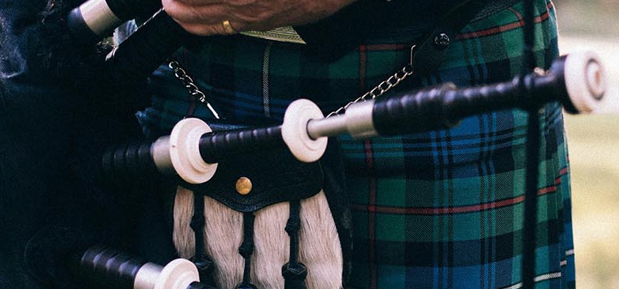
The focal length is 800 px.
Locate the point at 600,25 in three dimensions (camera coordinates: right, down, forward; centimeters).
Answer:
(1200, -488, 3185)

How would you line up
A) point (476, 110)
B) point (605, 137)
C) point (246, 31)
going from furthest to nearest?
point (605, 137), point (246, 31), point (476, 110)

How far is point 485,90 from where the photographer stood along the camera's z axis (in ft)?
2.41

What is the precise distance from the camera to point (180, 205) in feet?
3.72

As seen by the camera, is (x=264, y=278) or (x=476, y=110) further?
(x=264, y=278)

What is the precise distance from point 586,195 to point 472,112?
554 centimetres

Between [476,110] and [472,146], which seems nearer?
[476,110]

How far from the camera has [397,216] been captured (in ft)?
3.68

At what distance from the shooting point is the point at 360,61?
1.10 m

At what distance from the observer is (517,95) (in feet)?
2.33

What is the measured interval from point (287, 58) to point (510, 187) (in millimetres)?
370

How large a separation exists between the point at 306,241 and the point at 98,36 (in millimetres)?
375

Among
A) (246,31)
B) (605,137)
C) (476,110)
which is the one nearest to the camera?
(476,110)

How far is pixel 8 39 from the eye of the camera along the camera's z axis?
3.54 feet

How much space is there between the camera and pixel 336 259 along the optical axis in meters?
1.06

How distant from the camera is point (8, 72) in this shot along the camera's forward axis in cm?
106

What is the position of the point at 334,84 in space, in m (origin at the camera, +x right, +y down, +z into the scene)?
(0.04, -0.08, 1.11)

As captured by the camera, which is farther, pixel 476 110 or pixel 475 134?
pixel 475 134

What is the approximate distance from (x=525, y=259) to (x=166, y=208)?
1.75 feet

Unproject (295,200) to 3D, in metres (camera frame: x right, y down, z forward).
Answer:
(-0.02, 0.07, 1.06)

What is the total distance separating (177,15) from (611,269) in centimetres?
390

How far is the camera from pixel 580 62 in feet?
2.16

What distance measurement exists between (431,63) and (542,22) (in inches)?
8.6
